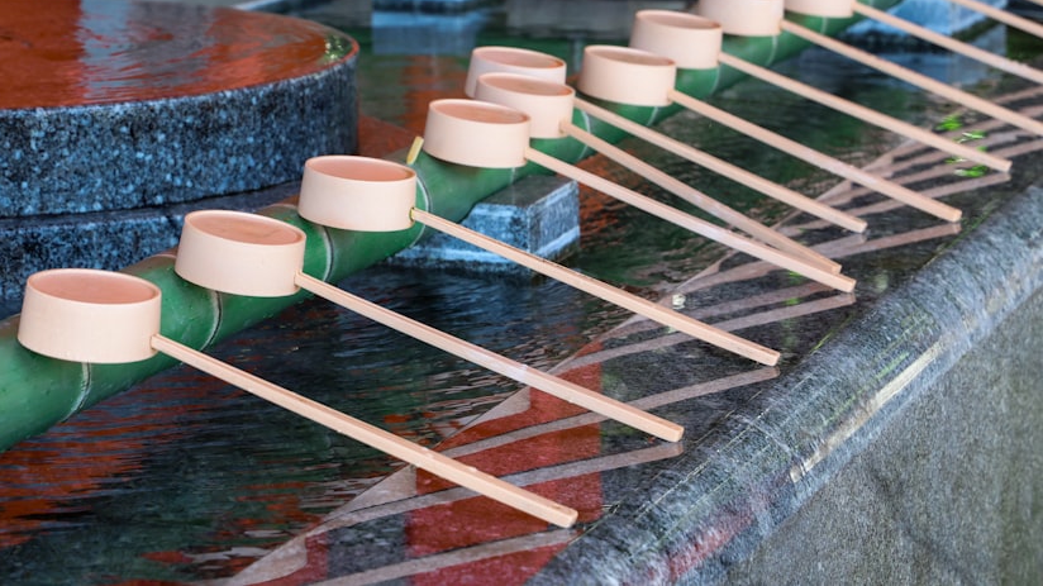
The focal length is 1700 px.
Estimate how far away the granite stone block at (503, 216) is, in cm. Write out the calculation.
Endpoints: (408, 266), (566, 178)
Physical size ≈ 32.9 cm
Size in the image = √((566 − 408)² + (266 − 178)²) = 181 px
Depth = focal length × physical size ÷ size in the image = 1700 × 32.9 ÷ 181 = 309.0 cm
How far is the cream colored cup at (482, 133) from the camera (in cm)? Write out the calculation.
Endpoints: (424, 127), (529, 144)
Physical size ≈ 17.6 cm
Size in the image = √((529 − 424)² + (144 − 127)²) = 106 px
Depth = focal length × physical size ÷ size in the image = 1700 × 17.6 ÷ 106 = 282.3 cm
